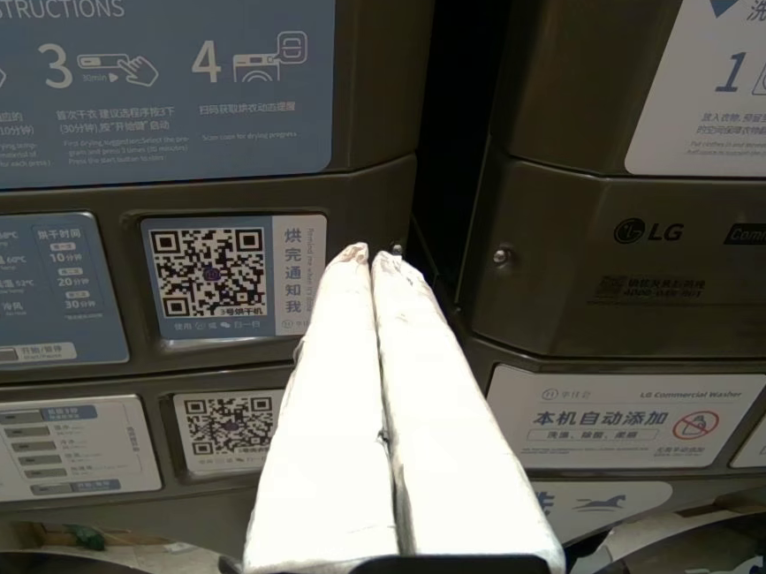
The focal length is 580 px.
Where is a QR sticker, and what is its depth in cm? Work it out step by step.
Position in the image: (208, 260)
Endpoints: (156, 273), (266, 271)
Span in pixels = √((266 − 156)² + (273 − 271)²) = 110 px
Real span ≈ 6.1 cm
Distance from the camera = focal length × real span ÷ span in pixels = 580 × 6.1 ÷ 110 = 32.2 cm
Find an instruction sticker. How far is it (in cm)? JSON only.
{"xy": [585, 421], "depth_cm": 42.7}
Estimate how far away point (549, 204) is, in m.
0.326
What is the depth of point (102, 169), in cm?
28.0
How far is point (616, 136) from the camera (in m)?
0.291
